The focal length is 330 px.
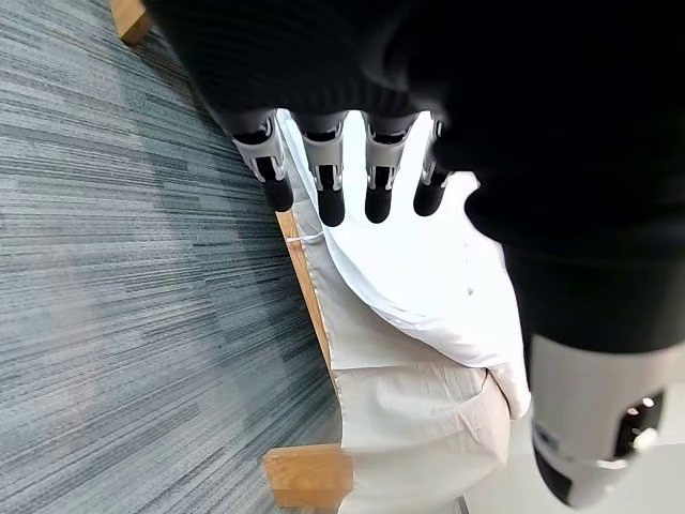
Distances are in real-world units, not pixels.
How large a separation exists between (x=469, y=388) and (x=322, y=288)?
33.1 centimetres

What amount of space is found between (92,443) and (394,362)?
0.53 m

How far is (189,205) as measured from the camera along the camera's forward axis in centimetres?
82.4

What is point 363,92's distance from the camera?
69mm

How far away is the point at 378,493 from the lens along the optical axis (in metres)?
0.68

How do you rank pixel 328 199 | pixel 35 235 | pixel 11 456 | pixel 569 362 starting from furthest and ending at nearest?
pixel 35 235, pixel 11 456, pixel 328 199, pixel 569 362

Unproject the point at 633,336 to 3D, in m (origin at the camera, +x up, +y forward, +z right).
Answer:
(-0.011, 0.059, 0.050)

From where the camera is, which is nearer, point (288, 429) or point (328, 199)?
point (328, 199)

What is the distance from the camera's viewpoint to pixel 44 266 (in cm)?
54.6

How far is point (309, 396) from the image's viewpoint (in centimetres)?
101.0

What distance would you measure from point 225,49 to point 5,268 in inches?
26.23

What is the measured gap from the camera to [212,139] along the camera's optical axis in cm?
93.4

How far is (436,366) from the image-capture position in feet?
2.07

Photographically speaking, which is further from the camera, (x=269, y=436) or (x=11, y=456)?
(x=269, y=436)

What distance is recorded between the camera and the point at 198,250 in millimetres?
812

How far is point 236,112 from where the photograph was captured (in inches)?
3.32

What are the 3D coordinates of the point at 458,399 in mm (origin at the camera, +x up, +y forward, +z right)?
(-226, 615, 199)

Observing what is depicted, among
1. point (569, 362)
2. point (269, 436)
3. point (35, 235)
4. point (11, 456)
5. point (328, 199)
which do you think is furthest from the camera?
point (269, 436)

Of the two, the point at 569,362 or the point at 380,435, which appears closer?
the point at 569,362

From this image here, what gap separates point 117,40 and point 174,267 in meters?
0.56

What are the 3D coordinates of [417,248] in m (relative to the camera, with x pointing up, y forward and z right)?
(0.049, 0.577, 0.117)

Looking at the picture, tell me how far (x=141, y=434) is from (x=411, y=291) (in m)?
0.55

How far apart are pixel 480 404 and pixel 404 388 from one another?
140mm
